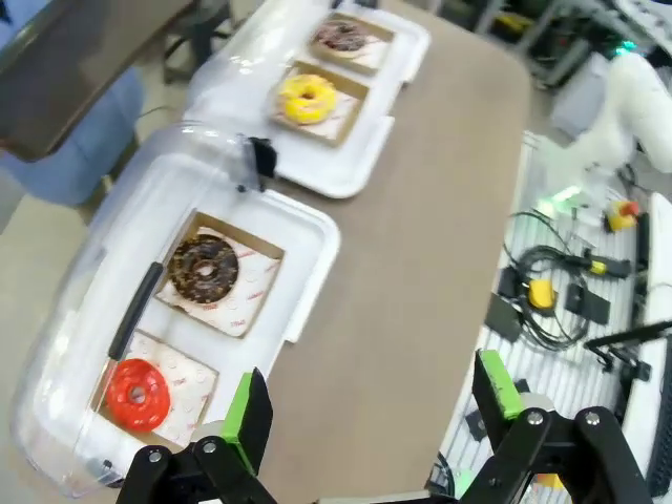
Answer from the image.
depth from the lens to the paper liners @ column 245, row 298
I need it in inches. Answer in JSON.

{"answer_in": 19.4}

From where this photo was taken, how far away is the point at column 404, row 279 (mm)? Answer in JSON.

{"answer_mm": 544}

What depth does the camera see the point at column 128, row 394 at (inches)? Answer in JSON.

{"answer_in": 15.9}

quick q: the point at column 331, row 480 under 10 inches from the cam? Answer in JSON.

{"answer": false}

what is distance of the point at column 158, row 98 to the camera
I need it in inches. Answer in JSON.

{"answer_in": 63.1}

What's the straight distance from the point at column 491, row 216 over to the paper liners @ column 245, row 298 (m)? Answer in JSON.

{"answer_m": 0.417}

